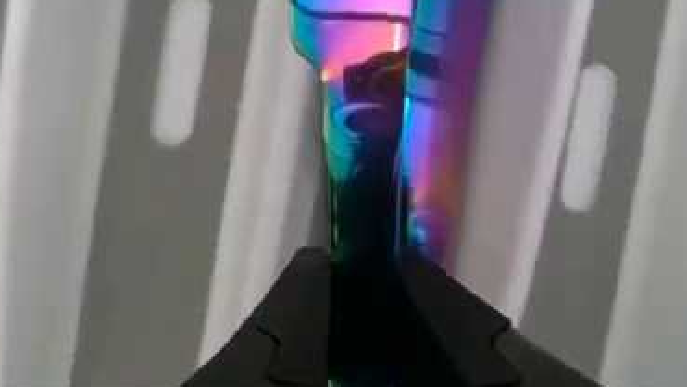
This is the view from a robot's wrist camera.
Q1. Give the 3D distance separating the narrow stretch located at (358, 210) and the spot at (102, 321). Roughly is fine. Answer in a sentence.
A1. The narrow stretch located at (358, 210) and the spot at (102, 321) sit about 11 cm from each other.

Q2. What distance is the narrow stretch located at (358, 210) from the camera at? Roughly is fine. Answer in a sentence.
A2. Along the camera's viewing axis, the narrow stretch located at (358, 210) is 9 cm out.

Q3. Please report the distance between the lens and the spot at (673, 378). Roughly is fine. Answer in a sentence.
A3. The camera is separated from the spot at (673, 378) by 20 cm.

Q4. Would the spot at (365, 236) be more than 6 cm from the camera in this shot? Answer yes or no.
A4. Yes

Q5. How far away from the viewer does the spot at (606, 221) sit? Roughly is fine. Answer in a sentence.
A5. Measured from the camera, the spot at (606, 221) is 19 cm away.

Q6. Between the spot at (606, 221) and the spot at (673, 378), what's the distance? Roughly is fine. Answer in a sentence.
A6. The spot at (673, 378) lies at a distance from the spot at (606, 221) of about 6 cm.

Q7. Depth ordering question: the spot at (215, 13) in front of the spot at (315, 321) relative to the camera? Answer yes or no.
A7. No

Q8. Tell me how far into the scene the spot at (102, 321) sits, measured from the camera. Roughly is fine. Answer in a sentence.
A8. The depth of the spot at (102, 321) is 16 cm.

